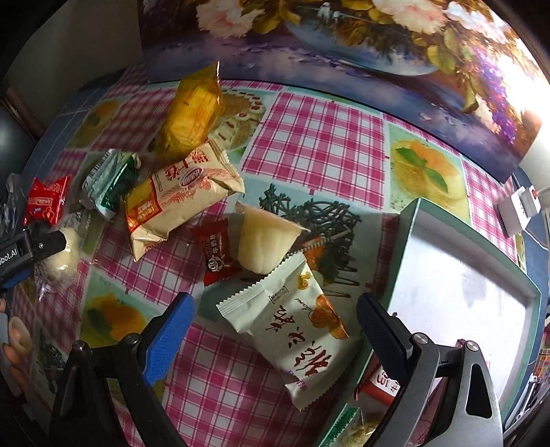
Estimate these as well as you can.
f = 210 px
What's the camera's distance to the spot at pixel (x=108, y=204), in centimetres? I'd estimate 14.6 centimetres.
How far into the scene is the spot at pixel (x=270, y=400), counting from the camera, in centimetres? 11.8 centimetres or so.
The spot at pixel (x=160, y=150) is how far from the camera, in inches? The camera is 6.0 inches from the spot at pixel (x=160, y=150).
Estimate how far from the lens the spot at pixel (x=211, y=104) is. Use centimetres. Its depth is about 15.8 centimetres.
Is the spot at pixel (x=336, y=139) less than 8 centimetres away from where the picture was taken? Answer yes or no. No.
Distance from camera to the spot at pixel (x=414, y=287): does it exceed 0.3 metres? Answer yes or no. No.
